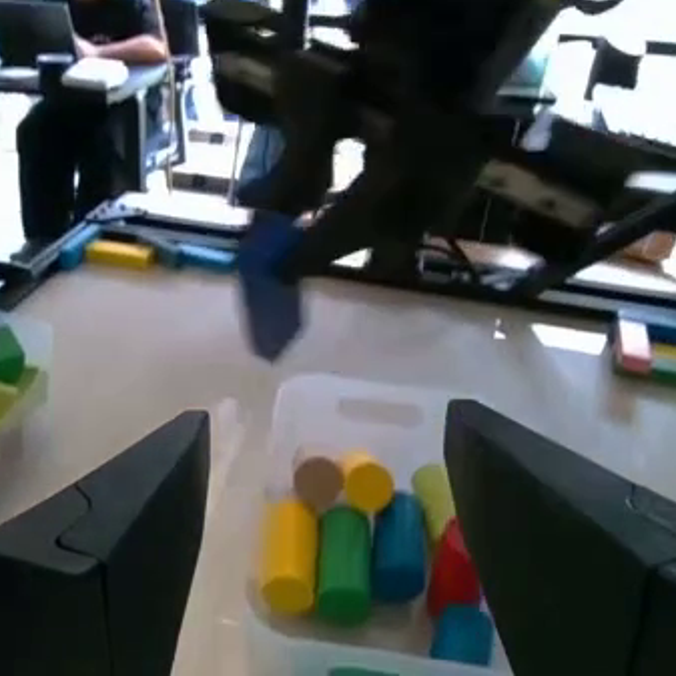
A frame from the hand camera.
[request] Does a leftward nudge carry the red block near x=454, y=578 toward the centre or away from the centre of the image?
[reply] Toward the centre
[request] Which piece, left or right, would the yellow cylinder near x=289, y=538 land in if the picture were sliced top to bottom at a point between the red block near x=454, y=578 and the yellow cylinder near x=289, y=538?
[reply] Left
